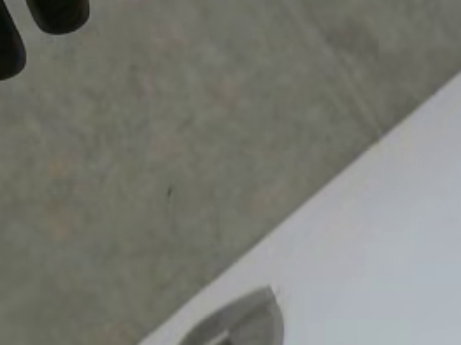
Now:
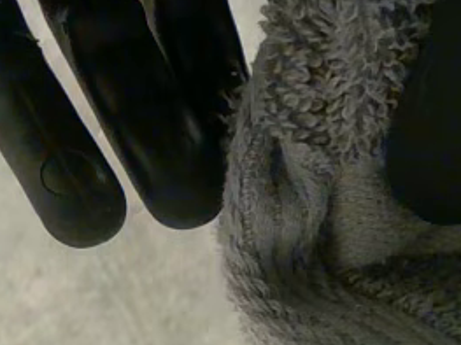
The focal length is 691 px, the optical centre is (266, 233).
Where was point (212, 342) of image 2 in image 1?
out of view
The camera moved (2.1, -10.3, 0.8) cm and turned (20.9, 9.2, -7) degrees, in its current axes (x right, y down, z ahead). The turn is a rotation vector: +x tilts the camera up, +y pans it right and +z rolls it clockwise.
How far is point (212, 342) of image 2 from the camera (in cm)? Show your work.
Match in image 1: out of view, so can't triangulate
Depth ≈ 72.3 cm
